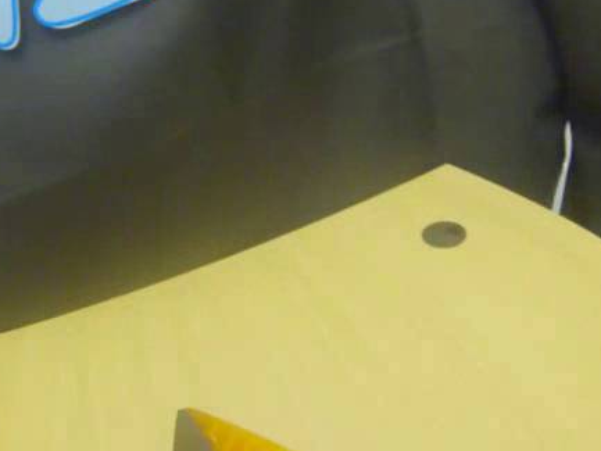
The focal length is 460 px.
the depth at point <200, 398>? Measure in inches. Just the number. 13.8
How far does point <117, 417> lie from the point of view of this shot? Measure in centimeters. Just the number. 33.5
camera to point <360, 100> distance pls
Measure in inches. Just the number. 21.7
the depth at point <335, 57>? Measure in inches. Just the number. 20.4
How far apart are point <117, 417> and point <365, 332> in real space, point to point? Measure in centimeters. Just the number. 23.1
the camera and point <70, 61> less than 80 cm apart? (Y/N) Y
